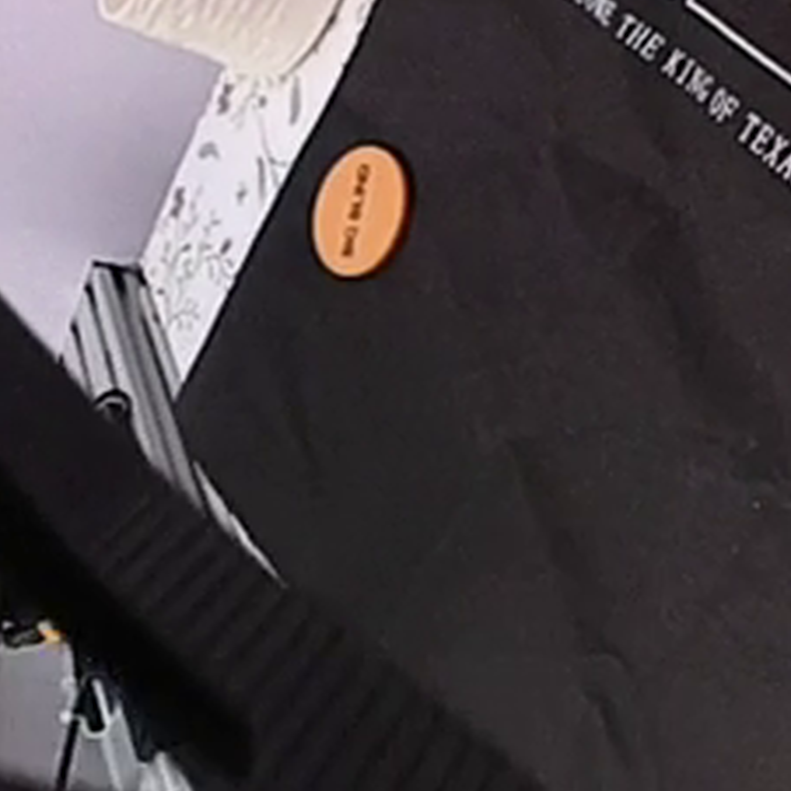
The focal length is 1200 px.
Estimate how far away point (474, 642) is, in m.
0.354
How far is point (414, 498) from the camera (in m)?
0.385
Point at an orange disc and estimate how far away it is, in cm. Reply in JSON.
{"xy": [358, 222], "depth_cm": 42.3}
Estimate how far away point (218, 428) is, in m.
0.492
